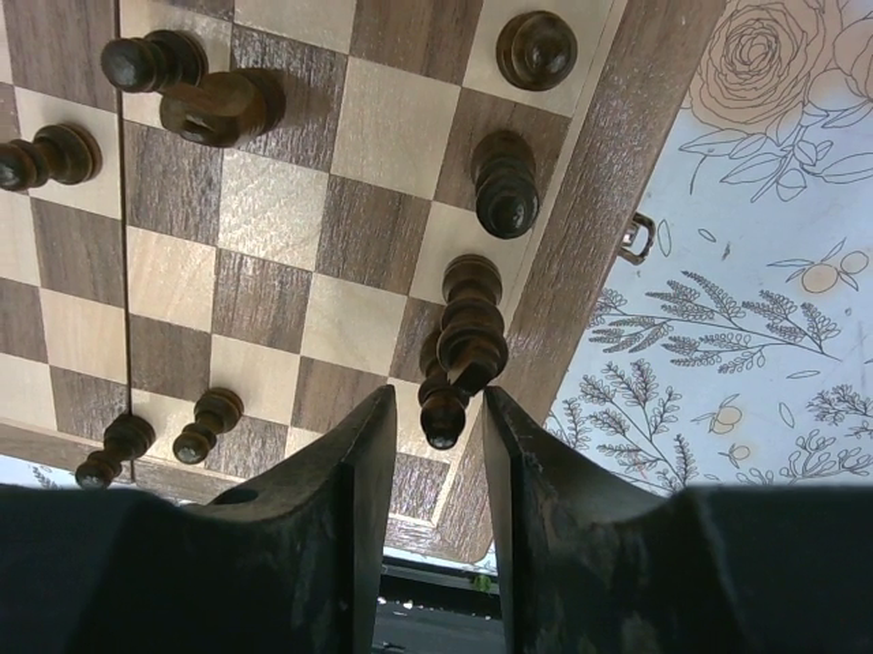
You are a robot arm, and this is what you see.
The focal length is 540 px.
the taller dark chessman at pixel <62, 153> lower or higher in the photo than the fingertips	higher
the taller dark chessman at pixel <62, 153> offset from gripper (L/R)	left: 3.9 in
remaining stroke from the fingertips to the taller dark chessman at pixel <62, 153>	1.8 in
